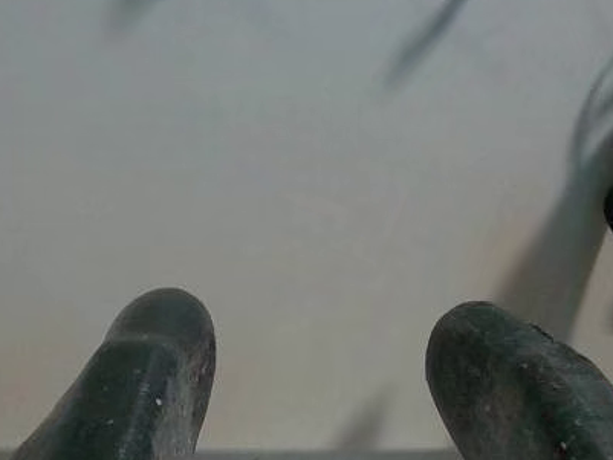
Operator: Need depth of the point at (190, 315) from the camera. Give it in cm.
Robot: Its depth is about 9.3 cm.
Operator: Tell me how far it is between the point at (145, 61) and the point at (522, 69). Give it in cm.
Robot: It's about 9.7 cm.
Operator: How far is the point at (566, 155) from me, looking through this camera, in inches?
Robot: 7.2 in from the camera.
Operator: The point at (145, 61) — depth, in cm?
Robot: The depth is 13.9 cm.
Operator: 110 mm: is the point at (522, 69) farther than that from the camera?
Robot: Yes.
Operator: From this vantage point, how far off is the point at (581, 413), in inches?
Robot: The depth is 2.6 in.
